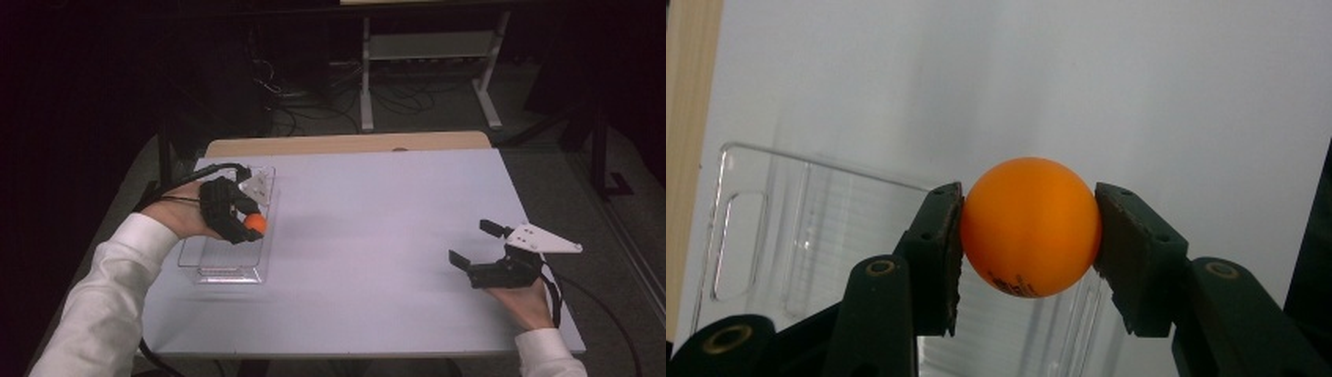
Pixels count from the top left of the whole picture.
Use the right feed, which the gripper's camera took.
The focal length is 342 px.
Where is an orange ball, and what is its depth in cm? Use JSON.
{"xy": [1029, 227], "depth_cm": 7.6}
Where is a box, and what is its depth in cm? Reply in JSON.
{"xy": [784, 236], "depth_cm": 32.0}
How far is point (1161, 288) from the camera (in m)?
0.07
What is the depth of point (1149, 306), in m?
0.07
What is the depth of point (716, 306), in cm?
34.6
